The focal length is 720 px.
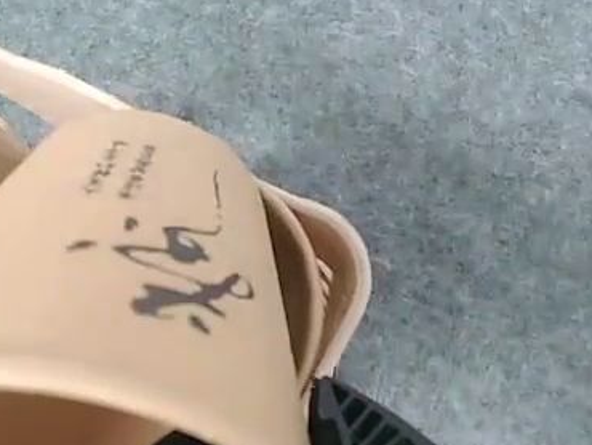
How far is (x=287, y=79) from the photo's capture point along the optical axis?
34.0 cm

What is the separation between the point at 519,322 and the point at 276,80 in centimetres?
15.5

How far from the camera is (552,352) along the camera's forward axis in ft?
0.982

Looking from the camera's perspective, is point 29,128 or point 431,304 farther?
point 29,128

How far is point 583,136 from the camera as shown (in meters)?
0.325

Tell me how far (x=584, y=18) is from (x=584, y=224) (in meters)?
0.102

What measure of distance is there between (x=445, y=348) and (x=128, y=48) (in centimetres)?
19.9

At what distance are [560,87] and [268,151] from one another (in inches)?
5.47

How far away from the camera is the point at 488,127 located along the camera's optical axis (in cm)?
32.8

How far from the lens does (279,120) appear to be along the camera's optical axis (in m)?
0.334

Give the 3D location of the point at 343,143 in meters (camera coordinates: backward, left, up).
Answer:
(-0.329, -0.021, 0.036)

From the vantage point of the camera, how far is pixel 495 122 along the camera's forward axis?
32.9 cm

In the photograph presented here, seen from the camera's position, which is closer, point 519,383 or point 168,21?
point 519,383

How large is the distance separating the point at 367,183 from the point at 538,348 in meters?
0.104

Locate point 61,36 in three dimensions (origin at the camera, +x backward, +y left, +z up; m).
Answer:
(-0.351, 0.107, 0.085)

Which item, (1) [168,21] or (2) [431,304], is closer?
(2) [431,304]

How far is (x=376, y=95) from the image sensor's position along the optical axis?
0.335 metres

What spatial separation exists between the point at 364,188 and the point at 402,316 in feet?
0.197

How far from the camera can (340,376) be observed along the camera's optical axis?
301 mm

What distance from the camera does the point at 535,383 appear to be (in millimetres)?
296

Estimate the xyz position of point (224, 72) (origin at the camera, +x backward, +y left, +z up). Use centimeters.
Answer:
(-34.2, 3.2, 6.8)
